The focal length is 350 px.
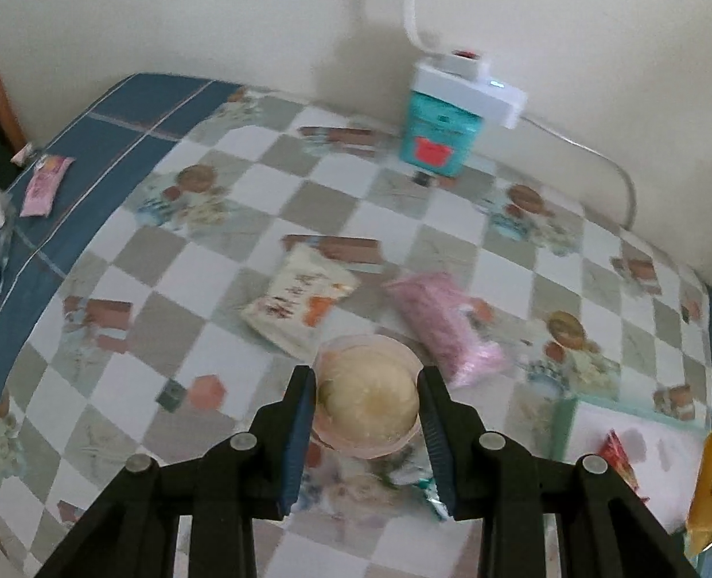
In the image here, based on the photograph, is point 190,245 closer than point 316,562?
No

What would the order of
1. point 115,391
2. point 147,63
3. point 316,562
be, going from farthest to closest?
point 147,63
point 115,391
point 316,562

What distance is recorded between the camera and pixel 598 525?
43 millimetres

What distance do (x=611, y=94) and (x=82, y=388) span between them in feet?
2.007

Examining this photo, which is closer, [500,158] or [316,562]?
[316,562]

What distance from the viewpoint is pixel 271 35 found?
0.376 m

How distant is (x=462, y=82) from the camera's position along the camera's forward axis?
0.293 meters

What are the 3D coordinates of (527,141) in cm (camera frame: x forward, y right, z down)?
(37.7, 21.4, -18.4)

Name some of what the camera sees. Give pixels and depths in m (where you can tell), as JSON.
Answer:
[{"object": "clear wrapper", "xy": [366, 399]}, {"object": "white printed packet", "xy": [298, 302], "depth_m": 0.277}, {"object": "checked tablecloth", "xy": [226, 190], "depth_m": 0.350}, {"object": "pink packet", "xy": [442, 327], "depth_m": 0.262}]

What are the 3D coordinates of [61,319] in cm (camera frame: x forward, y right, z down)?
(25.9, -29.4, 3.1)

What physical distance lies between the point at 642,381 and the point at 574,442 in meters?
0.133

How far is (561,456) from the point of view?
0.742ft

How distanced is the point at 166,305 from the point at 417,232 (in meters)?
0.251

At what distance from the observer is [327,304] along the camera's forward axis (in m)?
0.281

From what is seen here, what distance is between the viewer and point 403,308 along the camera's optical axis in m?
0.287

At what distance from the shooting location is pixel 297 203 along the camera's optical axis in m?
0.350

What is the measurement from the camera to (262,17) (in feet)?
1.166

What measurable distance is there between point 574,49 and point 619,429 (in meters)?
0.397
